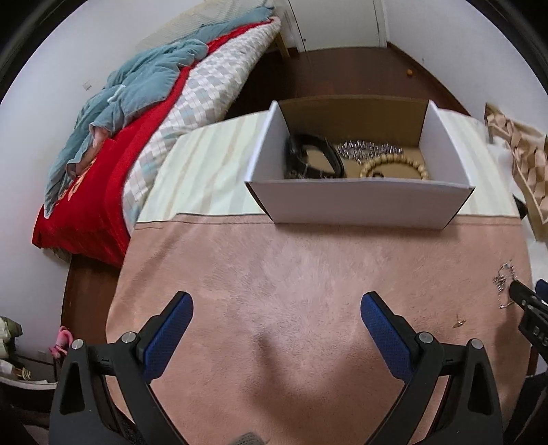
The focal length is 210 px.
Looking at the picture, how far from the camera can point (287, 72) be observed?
129.6cm

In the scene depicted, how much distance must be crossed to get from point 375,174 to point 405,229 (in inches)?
2.68

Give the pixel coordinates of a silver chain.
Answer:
(369, 148)

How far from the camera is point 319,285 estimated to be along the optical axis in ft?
0.573

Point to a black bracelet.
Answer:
(313,155)

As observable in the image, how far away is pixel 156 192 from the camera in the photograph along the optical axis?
30.6 centimetres

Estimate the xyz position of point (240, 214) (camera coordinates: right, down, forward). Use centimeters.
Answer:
(-3.9, -1.9, 23.2)

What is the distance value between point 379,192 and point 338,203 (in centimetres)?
3.5

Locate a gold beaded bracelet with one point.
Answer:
[394,165]

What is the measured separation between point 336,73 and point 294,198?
151.6 centimetres

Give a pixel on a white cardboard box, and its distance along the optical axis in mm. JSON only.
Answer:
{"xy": [359, 201], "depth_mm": 149}

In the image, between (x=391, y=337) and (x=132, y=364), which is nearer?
(x=132, y=364)

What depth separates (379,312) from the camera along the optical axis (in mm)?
87

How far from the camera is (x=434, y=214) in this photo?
5.44 inches

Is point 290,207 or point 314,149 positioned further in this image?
point 314,149

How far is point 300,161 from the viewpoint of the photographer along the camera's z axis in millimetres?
208

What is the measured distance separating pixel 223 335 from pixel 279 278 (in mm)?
77

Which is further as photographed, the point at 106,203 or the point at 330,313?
the point at 106,203

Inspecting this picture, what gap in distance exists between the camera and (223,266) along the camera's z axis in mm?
210

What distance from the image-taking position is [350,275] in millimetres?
170

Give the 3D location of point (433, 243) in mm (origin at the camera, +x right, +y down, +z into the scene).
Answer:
(147, 11, 155)
